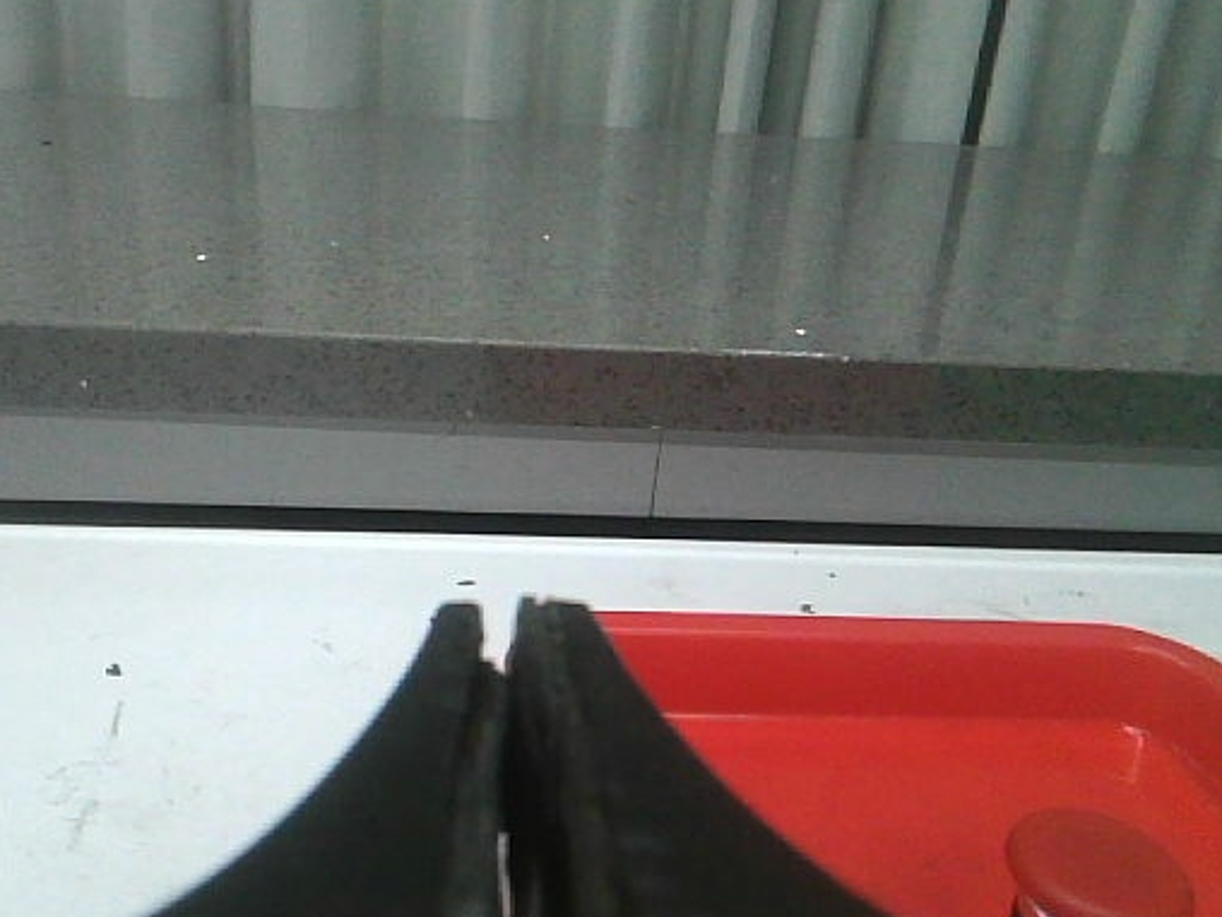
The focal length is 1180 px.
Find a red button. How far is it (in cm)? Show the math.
Position in the image: (1102, 882)
Opposite edges: (1018, 885), (1189, 885)
Apparent span = 1189 - 1018 = 171 px
Real span ≈ 3.6 cm
Distance from the camera = focal length × real span / apparent span = 1180 × 3.6 / 171 = 24.8 cm
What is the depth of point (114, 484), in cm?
54.5
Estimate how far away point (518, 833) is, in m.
0.10
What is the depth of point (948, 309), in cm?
60.6
